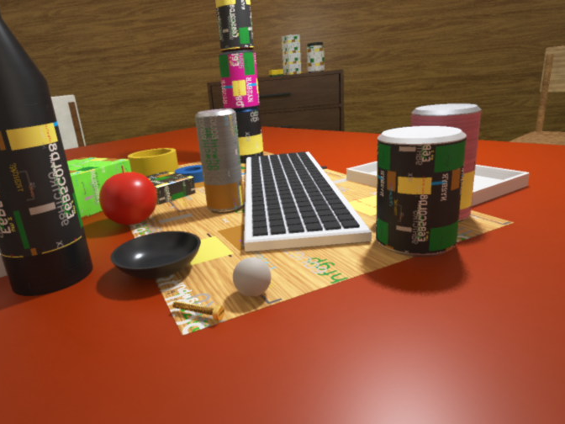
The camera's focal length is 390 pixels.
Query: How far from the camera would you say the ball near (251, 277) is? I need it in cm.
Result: around 30.5 centimetres
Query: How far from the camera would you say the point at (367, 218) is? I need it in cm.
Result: around 47.5 centimetres
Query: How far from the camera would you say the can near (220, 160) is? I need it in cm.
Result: around 49.6 centimetres
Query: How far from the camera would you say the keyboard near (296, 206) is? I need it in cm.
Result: around 48.9 centimetres
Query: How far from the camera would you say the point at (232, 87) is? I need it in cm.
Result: around 76.1 centimetres
